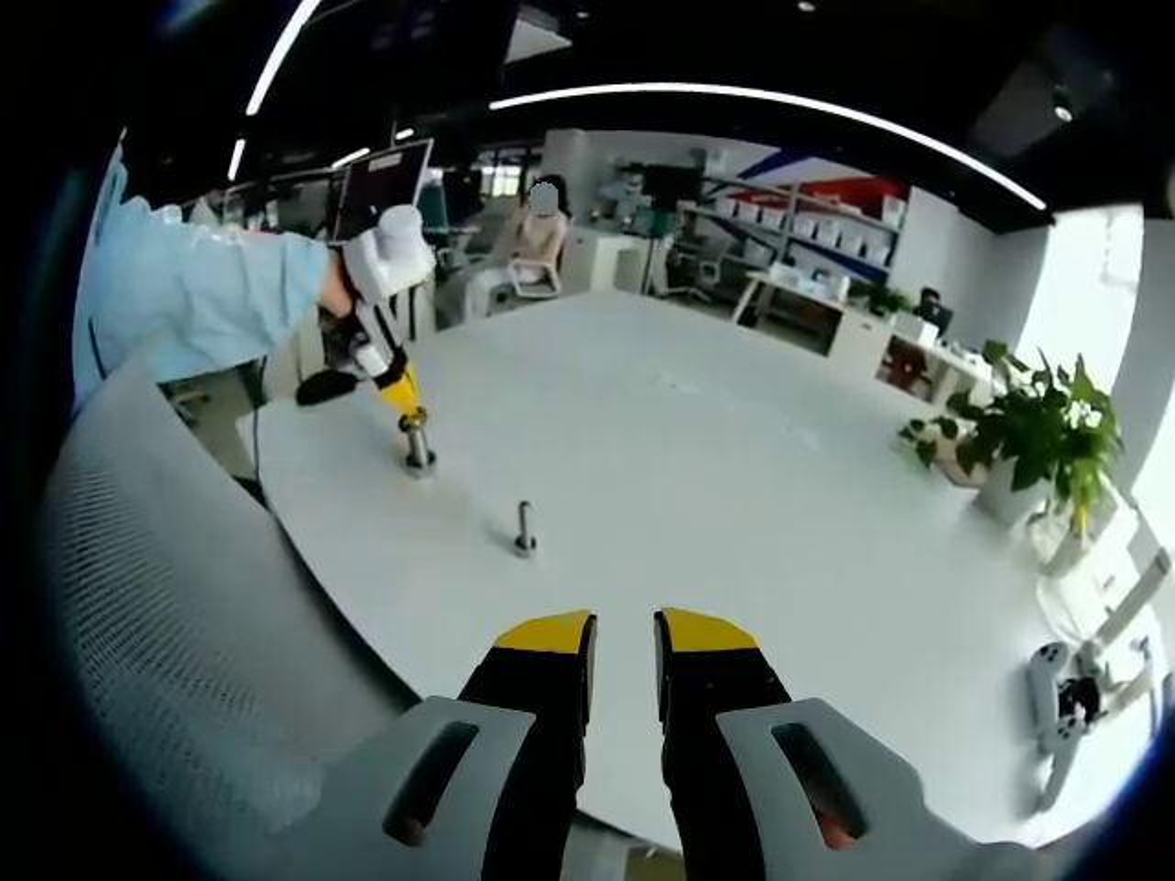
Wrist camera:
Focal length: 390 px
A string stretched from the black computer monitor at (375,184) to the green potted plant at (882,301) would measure 348 cm.
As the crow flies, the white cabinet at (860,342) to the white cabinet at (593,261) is 246 cm.
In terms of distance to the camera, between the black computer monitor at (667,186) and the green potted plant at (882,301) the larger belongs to the black computer monitor.
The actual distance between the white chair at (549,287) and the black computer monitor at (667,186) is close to 234 cm.
